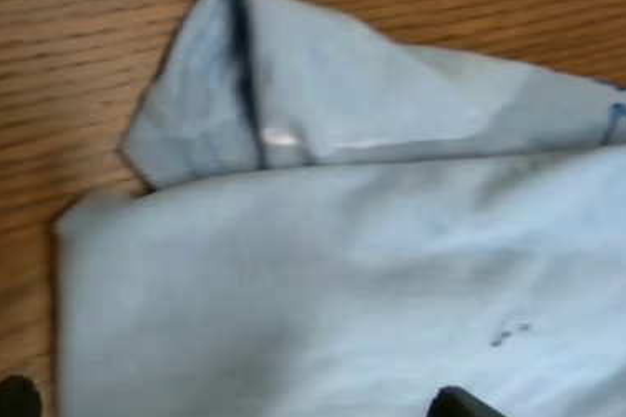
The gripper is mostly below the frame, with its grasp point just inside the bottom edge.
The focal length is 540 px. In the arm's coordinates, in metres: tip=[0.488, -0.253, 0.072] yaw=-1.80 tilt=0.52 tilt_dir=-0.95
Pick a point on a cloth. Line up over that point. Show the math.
Cloth: at (440, 216)
Going straight down, the gripper lands at: (153, 316)
Offset right in the picture ≈ 0.088 m
Offset up in the picture ≈ 0.029 m
Picture right, in the arm's axes = (cos(yaw), sin(yaw)) = (cos(-1.80), sin(-1.80)) = (-0.227, -0.974)
Picture up, in the arm's axes = (-sin(yaw), cos(yaw)) = (0.974, -0.227)
Move = offset right × picture right + offset up × picture up = 0.088 × (-0.227, -0.974) + 0.029 × (0.974, -0.227) = (0.008, -0.092) m
Goal = tip + move = (0.488, -0.253) + (0.008, -0.092) = (0.496, -0.345) m
Distance to move = √(0.008² + (-0.092)²) = 0.092 m
Lined up before moving (within 0.02 m)? 0.092 ≥ 0.02, so no
